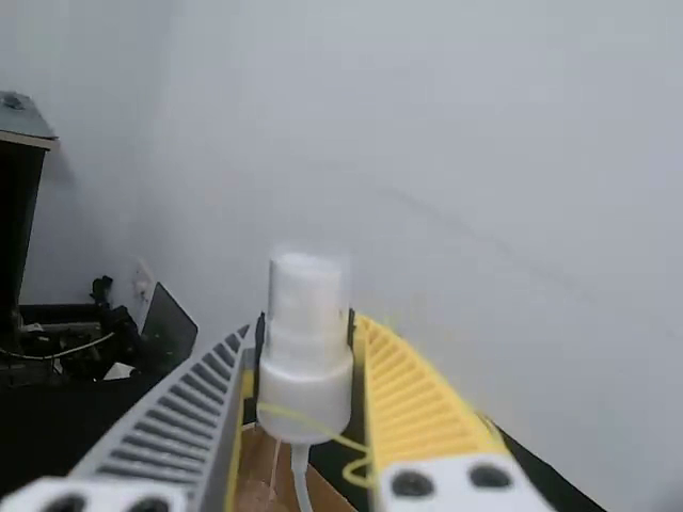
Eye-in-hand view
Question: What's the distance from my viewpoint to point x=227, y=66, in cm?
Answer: around 122.0 centimetres

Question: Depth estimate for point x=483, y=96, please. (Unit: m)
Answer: around 0.762 metres

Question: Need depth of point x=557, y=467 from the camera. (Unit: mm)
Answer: around 679 millimetres

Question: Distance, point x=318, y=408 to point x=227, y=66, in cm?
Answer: around 122.9 centimetres

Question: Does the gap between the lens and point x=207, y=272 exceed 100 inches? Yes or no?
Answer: no

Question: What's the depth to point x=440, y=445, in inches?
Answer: around 3.4 inches

